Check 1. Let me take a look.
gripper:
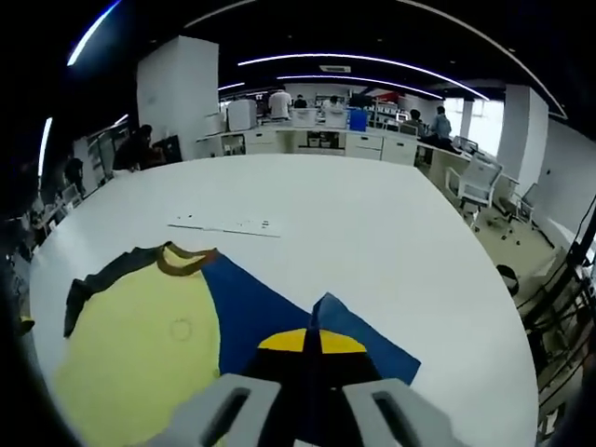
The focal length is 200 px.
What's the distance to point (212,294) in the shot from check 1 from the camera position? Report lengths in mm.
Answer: about 236 millimetres
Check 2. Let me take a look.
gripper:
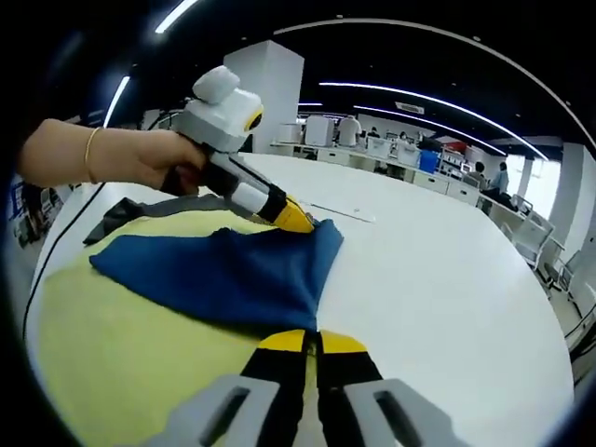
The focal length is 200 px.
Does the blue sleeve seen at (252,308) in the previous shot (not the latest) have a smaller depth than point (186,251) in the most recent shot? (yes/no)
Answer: no
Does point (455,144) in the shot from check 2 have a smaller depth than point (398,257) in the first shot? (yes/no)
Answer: no
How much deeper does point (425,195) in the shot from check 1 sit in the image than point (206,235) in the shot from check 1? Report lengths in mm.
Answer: about 165 millimetres
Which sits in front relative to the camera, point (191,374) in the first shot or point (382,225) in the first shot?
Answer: point (191,374) in the first shot
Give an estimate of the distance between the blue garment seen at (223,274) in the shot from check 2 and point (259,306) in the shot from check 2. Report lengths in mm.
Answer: about 54 millimetres
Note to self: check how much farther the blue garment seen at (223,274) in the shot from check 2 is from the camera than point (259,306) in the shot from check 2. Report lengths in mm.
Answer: about 30 millimetres
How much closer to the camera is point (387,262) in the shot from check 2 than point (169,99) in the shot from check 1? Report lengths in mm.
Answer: 1375 millimetres
